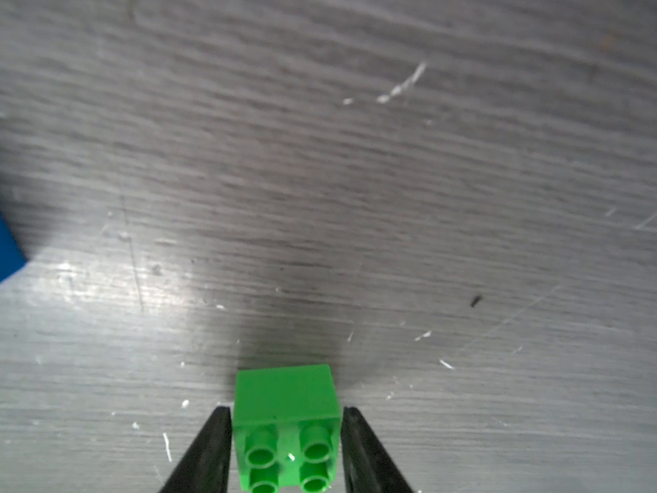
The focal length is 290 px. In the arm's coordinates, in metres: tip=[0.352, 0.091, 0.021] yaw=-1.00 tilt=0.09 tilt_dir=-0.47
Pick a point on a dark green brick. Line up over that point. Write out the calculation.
Dark green brick: pixel (287, 420)
Spot straight below the gripper: (297, 420)
Offset right in the image ≈ -0.003 m
Offset up in the image ≈ 0.008 m
Image right, in the arm's axes = (cos(yaw), sin(yaw)) = (cos(-1.00), sin(-1.00)) = (0.540, -0.841)
Image up, in the arm's axes = (-sin(yaw), cos(yaw)) = (0.841, 0.540)
Move = offset right × image right + offset up × image up = -0.003 × (0.540, -0.841) + 0.008 × (0.841, 0.540) = (0.005, 0.007) m
Goal = tip + move = (0.352, 0.091) + (0.005, 0.007) = (0.357, 0.098) m
Distance to move = √(0.005² + 0.007²) = 0.009 m
Lined up already (within 0.02 m)? 0.009 < 0.02, so yes
